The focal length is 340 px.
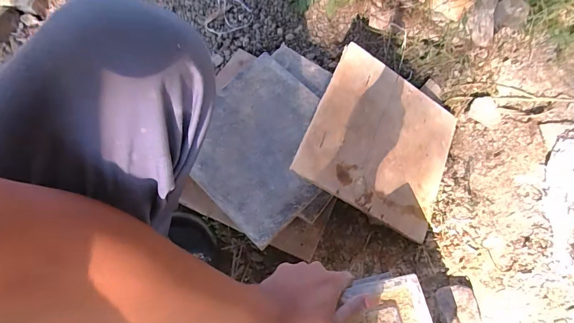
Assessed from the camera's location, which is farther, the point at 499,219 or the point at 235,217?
the point at 499,219

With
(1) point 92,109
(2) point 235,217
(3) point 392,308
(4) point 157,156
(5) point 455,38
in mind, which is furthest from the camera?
(5) point 455,38

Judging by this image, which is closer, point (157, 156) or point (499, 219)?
point (157, 156)

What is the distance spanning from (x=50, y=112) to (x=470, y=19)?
0.736m

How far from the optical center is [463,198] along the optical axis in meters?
0.596

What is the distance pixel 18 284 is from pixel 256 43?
0.614 m

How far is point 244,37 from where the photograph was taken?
71.2 centimetres

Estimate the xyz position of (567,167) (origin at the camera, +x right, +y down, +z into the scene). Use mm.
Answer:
(483, 11, 595)

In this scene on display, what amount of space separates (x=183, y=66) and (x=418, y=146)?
459 mm

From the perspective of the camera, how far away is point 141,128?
235mm

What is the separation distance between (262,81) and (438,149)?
331mm

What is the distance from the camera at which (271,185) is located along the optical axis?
53.9cm

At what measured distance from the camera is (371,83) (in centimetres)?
56.9

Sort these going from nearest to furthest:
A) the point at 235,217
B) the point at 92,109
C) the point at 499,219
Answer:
the point at 92,109
the point at 235,217
the point at 499,219

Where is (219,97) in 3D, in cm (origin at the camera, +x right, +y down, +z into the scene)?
(-11.8, -11.0, 59.9)

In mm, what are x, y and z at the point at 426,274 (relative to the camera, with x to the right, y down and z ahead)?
(224, 181, 552)

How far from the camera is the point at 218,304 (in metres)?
0.295

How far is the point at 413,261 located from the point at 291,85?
35.7 cm

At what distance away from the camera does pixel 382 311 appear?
41.4 centimetres

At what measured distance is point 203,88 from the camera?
0.870 feet

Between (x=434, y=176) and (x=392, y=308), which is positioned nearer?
(x=392, y=308)

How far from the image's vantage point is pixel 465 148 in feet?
2.051

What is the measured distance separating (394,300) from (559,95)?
525 mm
